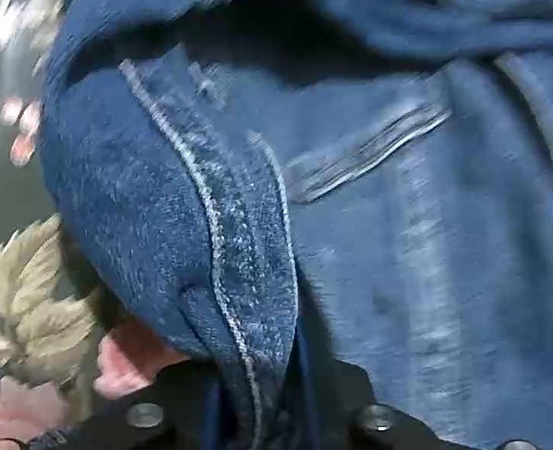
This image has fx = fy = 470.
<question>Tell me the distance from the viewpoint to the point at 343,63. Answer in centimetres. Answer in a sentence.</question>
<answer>The point at 343,63 sits about 15.7 cm away.</answer>
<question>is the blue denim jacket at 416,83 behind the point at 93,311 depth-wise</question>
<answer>Yes</answer>
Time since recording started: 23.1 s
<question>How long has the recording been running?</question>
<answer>23.1 seconds</answer>
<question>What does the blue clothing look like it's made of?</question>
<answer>It looks like it's made of denim.</answer>
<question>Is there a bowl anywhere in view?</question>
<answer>No, there is no bowl in view.</answer>
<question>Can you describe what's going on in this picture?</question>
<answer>A blue garment with pale stitching fills most of the view, bunched up and folded in places. It lies on a dark surface with a floral pattern in pink and beige. Dark gripper parts with round metal screws show along the bottom edge.</answer>
